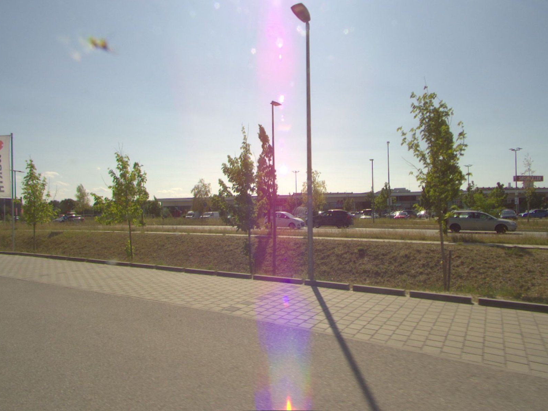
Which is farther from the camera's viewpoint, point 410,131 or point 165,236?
point 165,236

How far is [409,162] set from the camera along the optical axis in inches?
434

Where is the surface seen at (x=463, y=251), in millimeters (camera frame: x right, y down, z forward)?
(7129, 1677, 12496)

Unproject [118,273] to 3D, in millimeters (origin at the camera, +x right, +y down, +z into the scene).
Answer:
(-4079, 1728, 8892)

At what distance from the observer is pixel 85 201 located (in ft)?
195

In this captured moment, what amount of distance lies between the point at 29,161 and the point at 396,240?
21.7 metres

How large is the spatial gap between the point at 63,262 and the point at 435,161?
12.2m

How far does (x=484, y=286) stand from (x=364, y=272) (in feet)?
13.6

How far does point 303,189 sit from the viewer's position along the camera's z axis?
44.4 meters

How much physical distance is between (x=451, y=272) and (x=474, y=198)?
34.7 meters

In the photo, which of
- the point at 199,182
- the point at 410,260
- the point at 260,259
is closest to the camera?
the point at 410,260

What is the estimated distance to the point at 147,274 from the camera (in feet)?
28.7

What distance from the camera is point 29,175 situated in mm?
20385

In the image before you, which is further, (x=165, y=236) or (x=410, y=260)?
(x=165, y=236)

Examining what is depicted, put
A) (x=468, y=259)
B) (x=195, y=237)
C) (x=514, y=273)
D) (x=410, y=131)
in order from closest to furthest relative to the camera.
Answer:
(x=410, y=131) → (x=514, y=273) → (x=468, y=259) → (x=195, y=237)

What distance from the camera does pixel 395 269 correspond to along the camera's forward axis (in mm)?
12781

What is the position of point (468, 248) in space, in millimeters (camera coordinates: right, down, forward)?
(7392, 1572, 12581)

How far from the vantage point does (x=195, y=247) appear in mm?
18873

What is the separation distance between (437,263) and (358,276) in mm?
2930

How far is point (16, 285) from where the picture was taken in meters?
7.32

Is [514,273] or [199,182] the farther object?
[199,182]

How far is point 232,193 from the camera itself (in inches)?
534

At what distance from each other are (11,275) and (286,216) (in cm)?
2248
